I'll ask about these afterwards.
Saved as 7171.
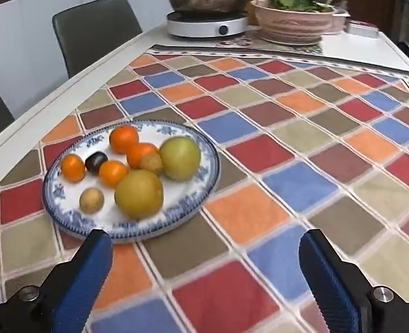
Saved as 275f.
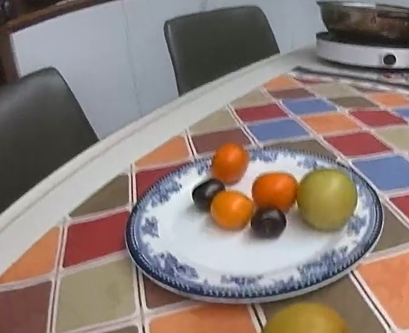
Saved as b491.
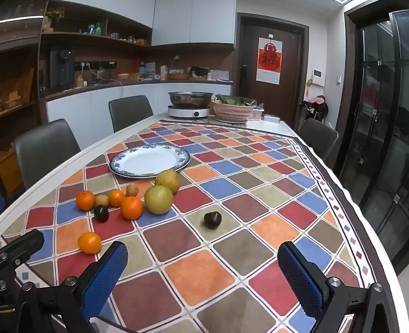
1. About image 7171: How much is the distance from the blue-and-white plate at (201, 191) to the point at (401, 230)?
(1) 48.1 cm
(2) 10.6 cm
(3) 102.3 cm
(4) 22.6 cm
4
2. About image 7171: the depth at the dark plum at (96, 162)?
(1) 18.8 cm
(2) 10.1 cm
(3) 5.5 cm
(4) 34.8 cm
4
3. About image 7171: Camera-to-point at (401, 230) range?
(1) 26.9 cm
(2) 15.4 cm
1
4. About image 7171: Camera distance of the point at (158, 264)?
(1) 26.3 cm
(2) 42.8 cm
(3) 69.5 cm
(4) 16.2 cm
1
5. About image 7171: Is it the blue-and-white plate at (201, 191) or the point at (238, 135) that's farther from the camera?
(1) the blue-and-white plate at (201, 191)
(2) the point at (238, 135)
2
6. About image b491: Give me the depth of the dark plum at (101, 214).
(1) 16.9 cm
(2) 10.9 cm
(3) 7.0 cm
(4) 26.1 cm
4
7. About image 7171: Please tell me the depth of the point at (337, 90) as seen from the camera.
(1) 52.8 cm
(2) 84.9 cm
1
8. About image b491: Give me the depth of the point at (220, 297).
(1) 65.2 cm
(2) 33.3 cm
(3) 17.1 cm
3
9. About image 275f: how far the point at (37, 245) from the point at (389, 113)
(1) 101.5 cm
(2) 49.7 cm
2
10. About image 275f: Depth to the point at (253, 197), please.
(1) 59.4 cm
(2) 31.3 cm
2
